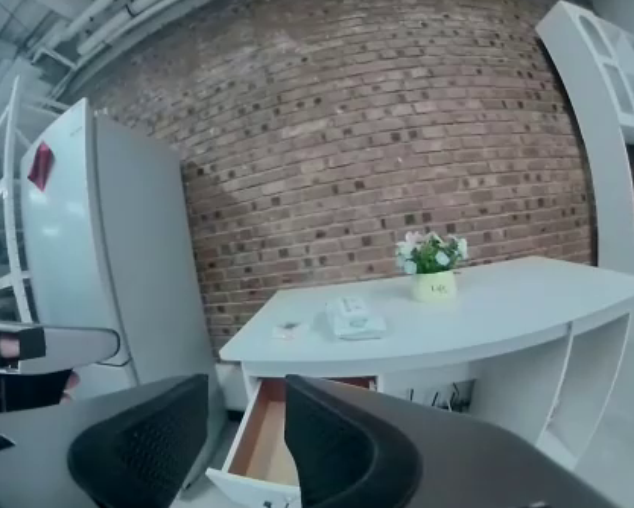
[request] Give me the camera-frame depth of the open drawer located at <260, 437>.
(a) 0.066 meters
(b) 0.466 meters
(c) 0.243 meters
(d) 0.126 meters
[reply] (b)
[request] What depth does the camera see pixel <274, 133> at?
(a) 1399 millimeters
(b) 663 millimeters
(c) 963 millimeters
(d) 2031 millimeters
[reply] (c)
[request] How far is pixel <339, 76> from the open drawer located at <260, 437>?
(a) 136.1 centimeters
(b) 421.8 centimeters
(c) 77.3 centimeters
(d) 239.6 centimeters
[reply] (a)
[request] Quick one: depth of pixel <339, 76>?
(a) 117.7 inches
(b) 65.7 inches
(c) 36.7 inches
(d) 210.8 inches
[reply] (c)
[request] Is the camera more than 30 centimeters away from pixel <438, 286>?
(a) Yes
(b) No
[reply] (a)
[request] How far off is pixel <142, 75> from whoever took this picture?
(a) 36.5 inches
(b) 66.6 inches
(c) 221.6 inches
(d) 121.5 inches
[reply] (a)
